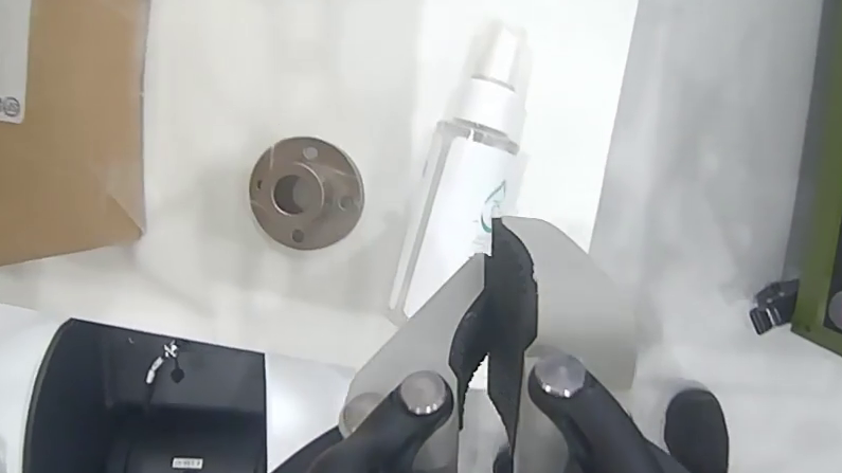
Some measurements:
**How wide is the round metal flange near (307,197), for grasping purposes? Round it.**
5 centimeters

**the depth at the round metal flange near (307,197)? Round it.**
24 centimeters

